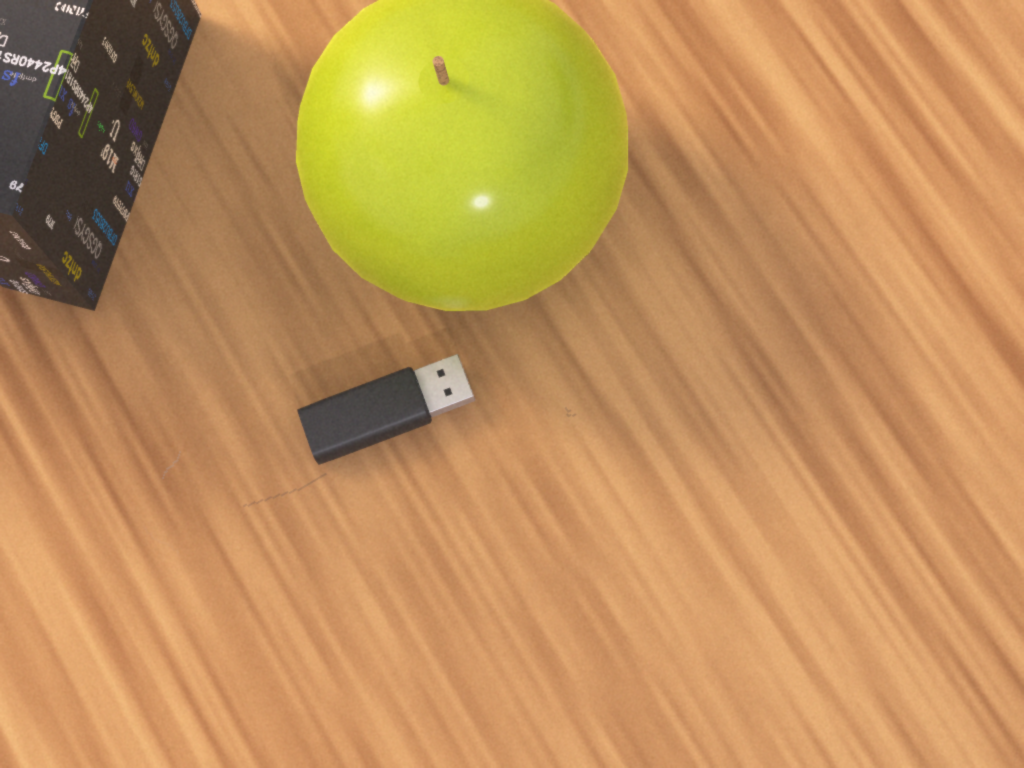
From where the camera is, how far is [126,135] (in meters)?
0.552

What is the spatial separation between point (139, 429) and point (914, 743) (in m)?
0.208

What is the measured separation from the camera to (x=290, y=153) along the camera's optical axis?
0.569 metres

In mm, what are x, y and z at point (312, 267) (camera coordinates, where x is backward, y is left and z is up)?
(-559, 52, 30)

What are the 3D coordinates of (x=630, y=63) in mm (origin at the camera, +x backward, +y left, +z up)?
(-568, -31, 84)

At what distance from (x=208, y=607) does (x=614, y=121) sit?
156 mm

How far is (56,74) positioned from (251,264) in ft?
0.263

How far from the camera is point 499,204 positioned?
49.0 centimetres

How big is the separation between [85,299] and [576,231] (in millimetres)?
133

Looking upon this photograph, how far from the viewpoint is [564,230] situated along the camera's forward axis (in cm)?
50.2

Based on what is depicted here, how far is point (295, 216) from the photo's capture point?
0.564 m

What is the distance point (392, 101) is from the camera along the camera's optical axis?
1.609ft

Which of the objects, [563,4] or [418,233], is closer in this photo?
[418,233]

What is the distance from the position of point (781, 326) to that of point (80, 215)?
177 millimetres

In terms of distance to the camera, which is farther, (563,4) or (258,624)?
(563,4)

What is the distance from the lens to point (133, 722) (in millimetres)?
529

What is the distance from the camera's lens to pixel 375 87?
49.3cm

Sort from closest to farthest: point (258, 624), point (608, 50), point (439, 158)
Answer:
point (439, 158), point (258, 624), point (608, 50)

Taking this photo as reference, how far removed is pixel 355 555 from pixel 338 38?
0.416 ft

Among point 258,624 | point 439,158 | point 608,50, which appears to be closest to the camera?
point 439,158

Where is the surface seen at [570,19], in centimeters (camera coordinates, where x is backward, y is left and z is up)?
(-51.4, -1.4, 8.7)

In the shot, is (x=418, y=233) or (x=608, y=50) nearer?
(x=418, y=233)

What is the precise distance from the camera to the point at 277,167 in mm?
568
